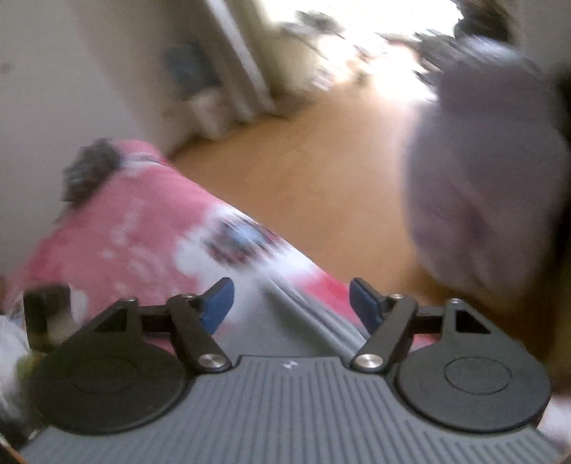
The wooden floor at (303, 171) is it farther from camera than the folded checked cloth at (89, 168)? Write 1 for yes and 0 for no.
1
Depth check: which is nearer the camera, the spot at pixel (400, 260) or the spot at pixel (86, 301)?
The spot at pixel (86, 301) is closest.
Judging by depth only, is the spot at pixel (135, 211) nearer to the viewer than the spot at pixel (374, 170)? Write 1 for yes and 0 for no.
1
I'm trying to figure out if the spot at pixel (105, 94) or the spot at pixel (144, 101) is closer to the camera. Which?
the spot at pixel (105, 94)
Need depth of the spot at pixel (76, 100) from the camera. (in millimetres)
Close to 1068mm.
